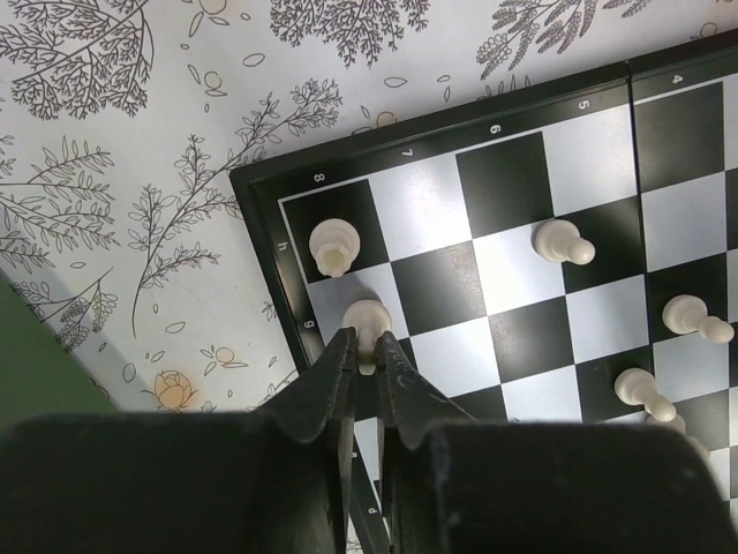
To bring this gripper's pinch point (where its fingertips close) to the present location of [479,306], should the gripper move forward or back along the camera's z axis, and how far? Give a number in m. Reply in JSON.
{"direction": "forward", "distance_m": 0.026}

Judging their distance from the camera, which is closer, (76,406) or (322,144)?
(322,144)

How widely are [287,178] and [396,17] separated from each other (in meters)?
0.069

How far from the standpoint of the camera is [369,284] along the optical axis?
0.170 meters

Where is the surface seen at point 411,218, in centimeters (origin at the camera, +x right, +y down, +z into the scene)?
(1.5, -2.3, 16.3)

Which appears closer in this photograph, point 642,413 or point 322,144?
point 322,144

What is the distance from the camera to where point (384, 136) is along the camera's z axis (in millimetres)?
155

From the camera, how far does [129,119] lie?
0.536 feet

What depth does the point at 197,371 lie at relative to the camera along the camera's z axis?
196 millimetres

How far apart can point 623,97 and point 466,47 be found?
0.057 m

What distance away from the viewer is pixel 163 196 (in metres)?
0.172

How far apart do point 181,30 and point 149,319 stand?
111mm

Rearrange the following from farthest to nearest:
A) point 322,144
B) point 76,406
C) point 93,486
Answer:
point 76,406, point 322,144, point 93,486

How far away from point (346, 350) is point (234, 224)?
0.271 feet

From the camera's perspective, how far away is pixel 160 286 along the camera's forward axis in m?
0.183

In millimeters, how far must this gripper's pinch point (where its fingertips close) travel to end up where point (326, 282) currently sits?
31

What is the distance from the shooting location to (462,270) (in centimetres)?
17.0

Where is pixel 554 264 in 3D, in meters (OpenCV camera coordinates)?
(0.070, -0.006, 0.172)

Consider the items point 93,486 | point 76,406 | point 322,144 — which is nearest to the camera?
point 93,486

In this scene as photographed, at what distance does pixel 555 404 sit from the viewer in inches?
7.50

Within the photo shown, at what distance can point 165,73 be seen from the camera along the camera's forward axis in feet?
0.523

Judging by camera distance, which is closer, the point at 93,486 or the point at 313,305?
the point at 93,486

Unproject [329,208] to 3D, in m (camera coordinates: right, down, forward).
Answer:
(-0.015, -0.026, 0.161)

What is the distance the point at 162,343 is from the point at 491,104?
161mm

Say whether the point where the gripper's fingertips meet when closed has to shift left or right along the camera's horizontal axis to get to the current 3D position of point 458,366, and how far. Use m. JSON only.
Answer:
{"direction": "right", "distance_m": 0.037}

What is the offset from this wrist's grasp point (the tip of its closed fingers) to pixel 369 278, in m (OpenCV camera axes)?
(0.001, -0.020, 0.020)

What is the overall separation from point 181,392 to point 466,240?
0.457 ft
